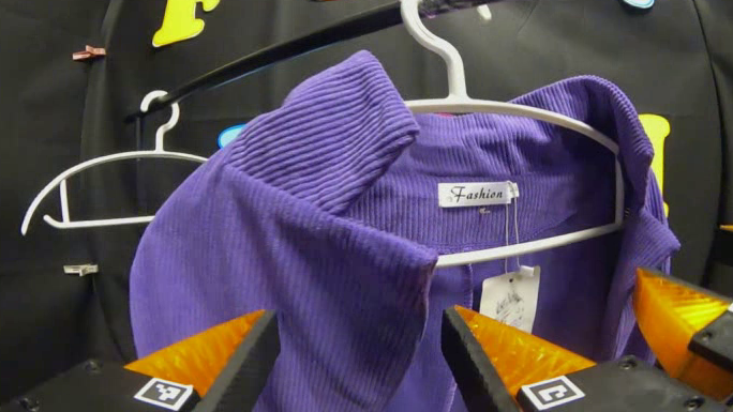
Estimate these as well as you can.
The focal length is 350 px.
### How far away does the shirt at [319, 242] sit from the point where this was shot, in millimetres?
142 mm

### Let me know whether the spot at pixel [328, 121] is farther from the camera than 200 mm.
no

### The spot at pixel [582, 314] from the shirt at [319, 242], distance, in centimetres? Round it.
21 cm

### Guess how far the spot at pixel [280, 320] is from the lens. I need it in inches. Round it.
6 in

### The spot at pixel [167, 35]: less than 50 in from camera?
yes

